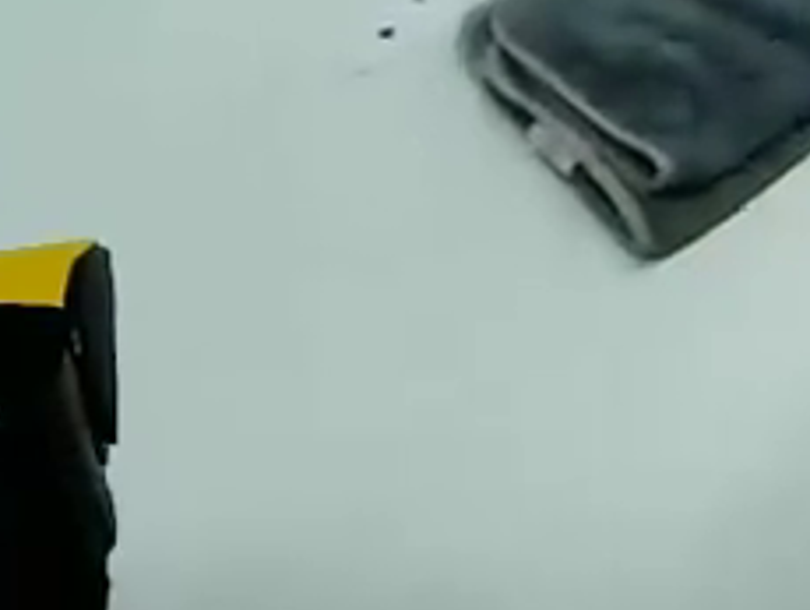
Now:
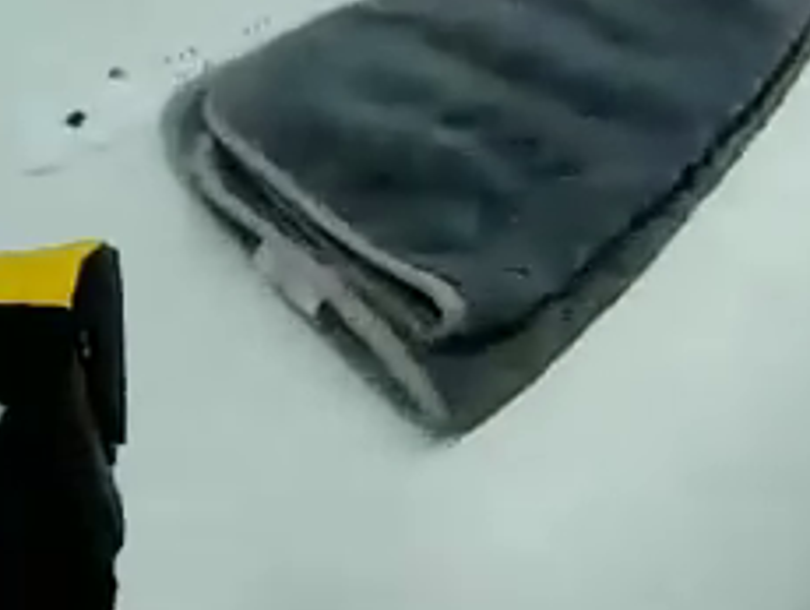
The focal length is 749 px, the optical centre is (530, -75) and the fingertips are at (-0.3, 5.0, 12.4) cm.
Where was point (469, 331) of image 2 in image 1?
[675, 184]
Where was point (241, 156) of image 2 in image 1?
[520, 60]
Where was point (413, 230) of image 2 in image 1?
[643, 116]
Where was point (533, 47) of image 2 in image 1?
out of view
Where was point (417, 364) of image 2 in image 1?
[637, 207]
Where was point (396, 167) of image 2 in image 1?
[632, 70]
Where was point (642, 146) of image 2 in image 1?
[809, 68]
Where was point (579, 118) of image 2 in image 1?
[766, 41]
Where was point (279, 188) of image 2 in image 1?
[549, 83]
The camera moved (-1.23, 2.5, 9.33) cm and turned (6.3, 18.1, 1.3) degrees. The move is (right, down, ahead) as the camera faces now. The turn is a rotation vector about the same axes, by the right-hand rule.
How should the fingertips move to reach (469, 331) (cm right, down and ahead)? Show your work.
Same point in image 1: (675, 184)
Lens distortion: too large to triangulate
Estimated depth ≈ 17.8 cm
Right of the camera ≈ -1.6 cm
Down from the camera ≈ 10.8 cm
From the fingertips = (right, down, depth) − fingertips = (-1.6, 10.8, 17.8) − (-0.3, 5.0, 12.4) = (-1.3, 5.8, 5.4) cm
Would closing now pinch that exact spot? no
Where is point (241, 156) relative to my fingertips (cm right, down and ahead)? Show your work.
Same point in image 1: (520, 60)
Lens distortion: too large to triangulate
Estimated depth ≈ 23.7 cm
Right of the camera ≈ -10.0 cm
Down from the camera ≈ 8.0 cm
From the fingertips = (right, down, depth) − fingertips = (-10.0, 8.0, 23.7) − (-0.3, 5.0, 12.4) = (-9.7, 3.0, 11.3) cm
Would closing now pinch that exact spot? no
